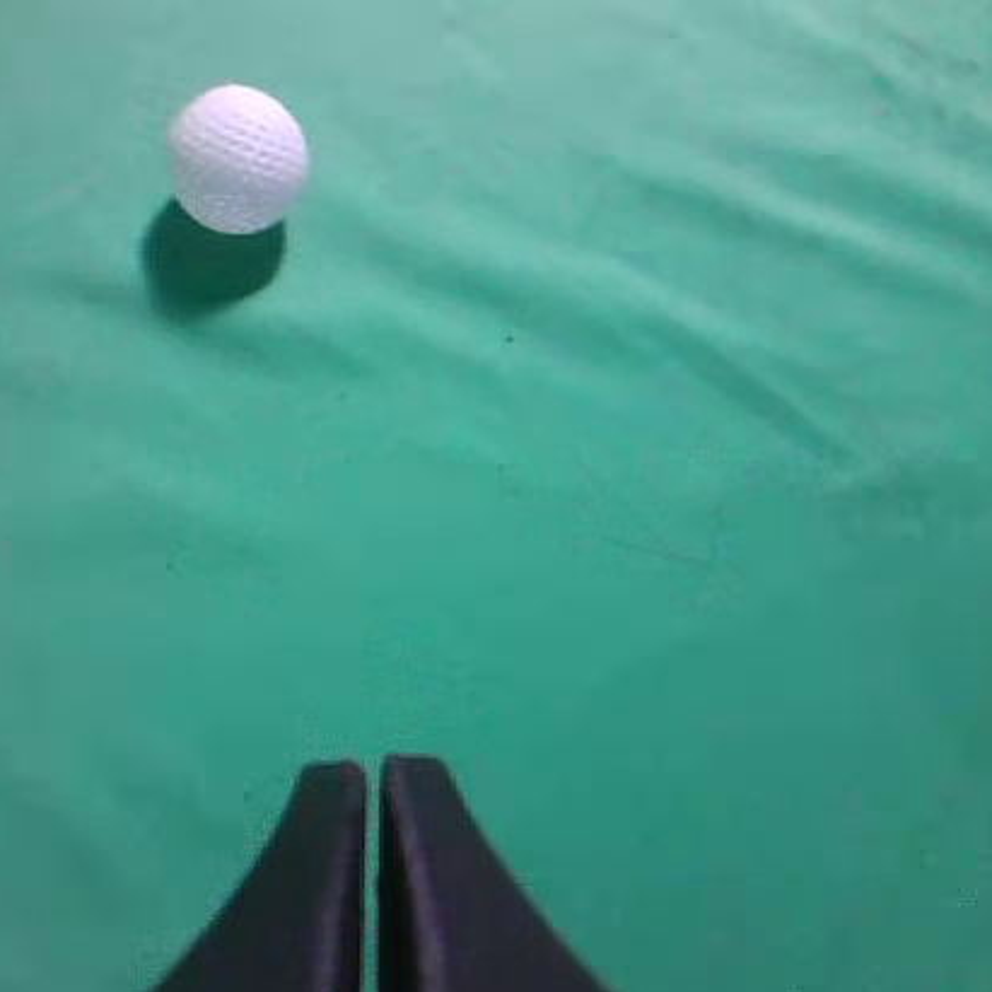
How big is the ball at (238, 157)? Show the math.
Physical size ≈ 3.9 cm
Opposite edges: (238, 85), (238, 232)
Apparent size = 232 - 85 = 147 px
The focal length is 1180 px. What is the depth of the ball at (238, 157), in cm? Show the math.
Distance = focal length × physical size / apparent size = 1180 × 3.9 / 147 = 31.3 cm
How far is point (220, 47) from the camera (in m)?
0.377
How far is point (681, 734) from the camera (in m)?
0.314
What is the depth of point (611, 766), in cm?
31.0
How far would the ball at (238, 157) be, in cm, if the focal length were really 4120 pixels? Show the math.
Distance = focal length × physical size / apparent size = 4120 × 3.9 / 147 = 109.3 cm
